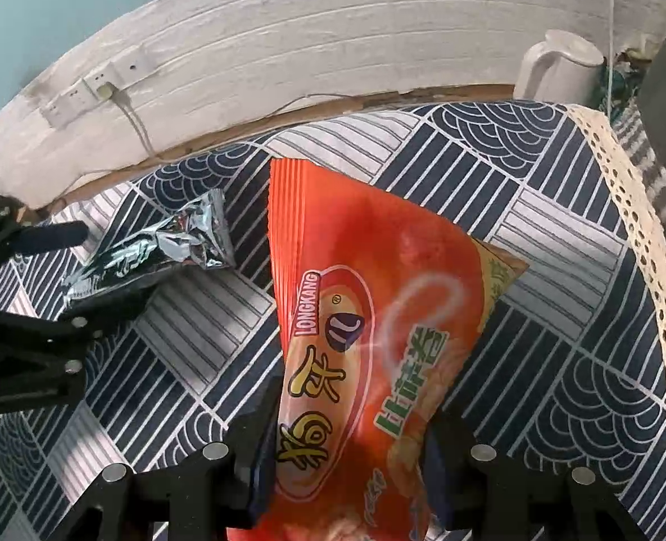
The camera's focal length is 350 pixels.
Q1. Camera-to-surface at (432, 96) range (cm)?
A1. ~71.2 centimeters.

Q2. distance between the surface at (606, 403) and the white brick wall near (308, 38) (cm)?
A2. ~71.5 centimeters.

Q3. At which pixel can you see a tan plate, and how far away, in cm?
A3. I don't see any tan plate in this image.

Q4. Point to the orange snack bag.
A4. (365, 364)

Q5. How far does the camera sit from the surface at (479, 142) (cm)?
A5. ~19.6 centimeters.

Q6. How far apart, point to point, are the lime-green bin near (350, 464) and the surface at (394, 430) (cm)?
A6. This image doesn't seem to have a lime-green bin in it.

